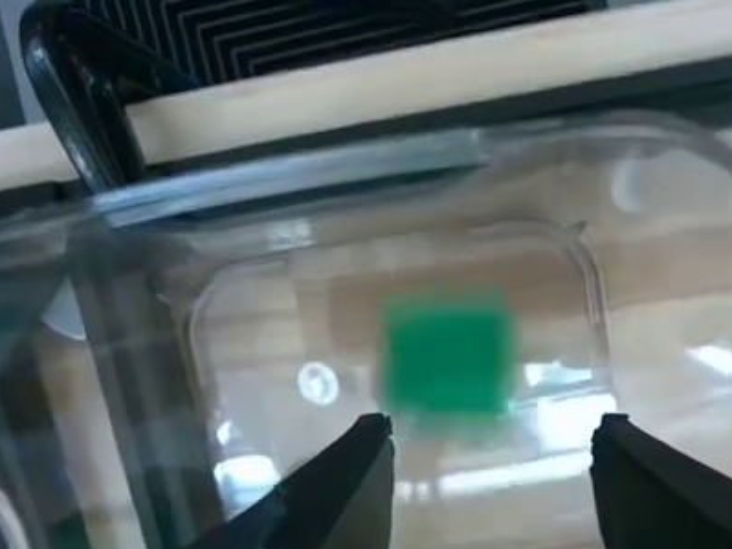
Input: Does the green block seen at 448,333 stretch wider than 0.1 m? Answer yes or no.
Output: No.
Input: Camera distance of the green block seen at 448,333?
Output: Looks like 20.5 cm.
